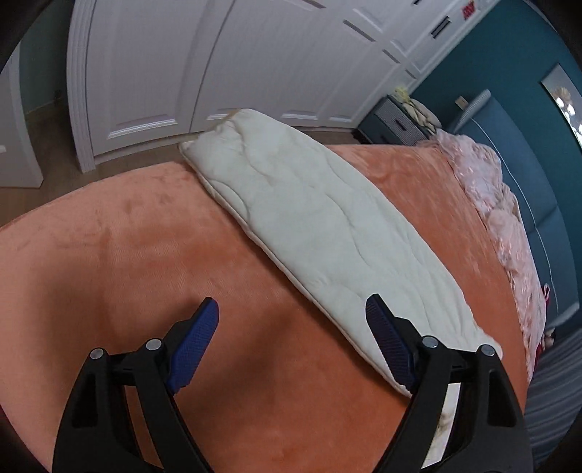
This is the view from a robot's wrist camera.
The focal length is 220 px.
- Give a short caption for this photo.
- Robot gripper over a bed with folded fabric
- What is the distance between the camera and the spot at x=357, y=52, in cm?
- Approx. 73.6 centimeters.
- Depth of the dark nightstand at pixel x=396, y=125 from the viewer, in cm?
- Approx. 106.6 centimeters.
- Judging from the image, how far is the dark nightstand at pixel x=396, y=125 from the spot at x=357, y=52, in cm?
- Approx. 49.1 centimeters.
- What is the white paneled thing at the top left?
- A door
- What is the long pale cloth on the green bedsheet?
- The bedsheet is orange-brown, not green.
- Let me know the depth of the spot at x=411, y=177. [cm]
- Approx. 34.8 centimeters.
